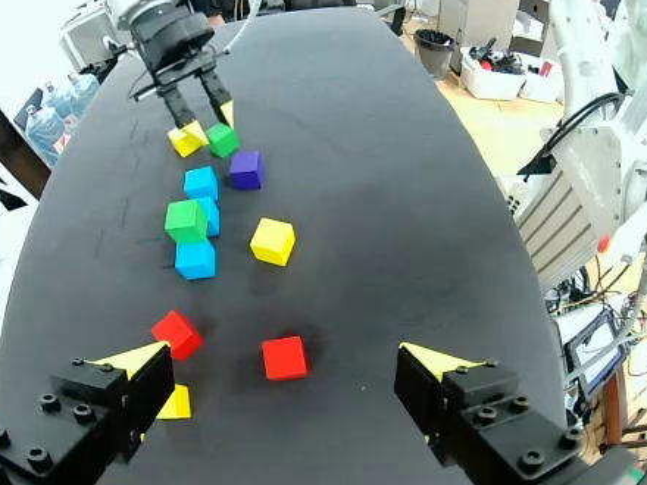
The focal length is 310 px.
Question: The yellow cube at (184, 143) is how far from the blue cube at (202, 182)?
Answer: Straight line: 94 millimetres.

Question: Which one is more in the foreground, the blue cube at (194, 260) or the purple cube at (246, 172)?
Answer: Closer: the blue cube

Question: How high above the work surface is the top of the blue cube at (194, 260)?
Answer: Its top is 31 millimetres up.

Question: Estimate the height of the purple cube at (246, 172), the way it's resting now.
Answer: It's 30 millimetres tall.

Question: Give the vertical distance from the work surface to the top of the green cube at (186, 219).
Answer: It reaches 59 millimetres.

